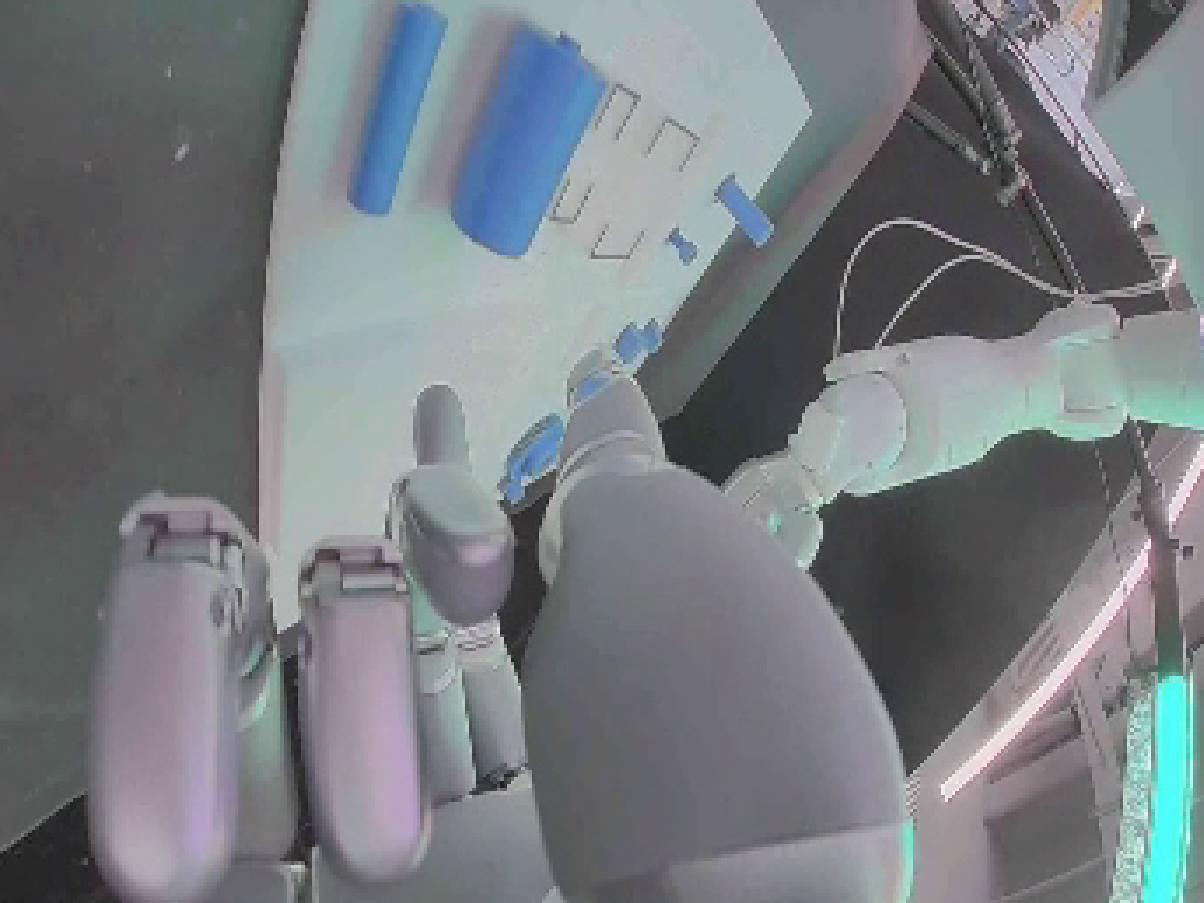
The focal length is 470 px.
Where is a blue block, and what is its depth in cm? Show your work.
Position in the image: (544, 96)
Endpoints: (475, 238), (569, 43)
Size in pixels = sqrt((569 - 475)^2 + (238 - 43)^2) = 216 px
Real size ≈ 6.0 cm
Distance from the camera = focal length * real size / size in pixels = 470 * 6.0 / 216 = 13.1 cm
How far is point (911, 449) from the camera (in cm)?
37.6
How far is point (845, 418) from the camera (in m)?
0.378
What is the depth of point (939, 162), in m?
0.521
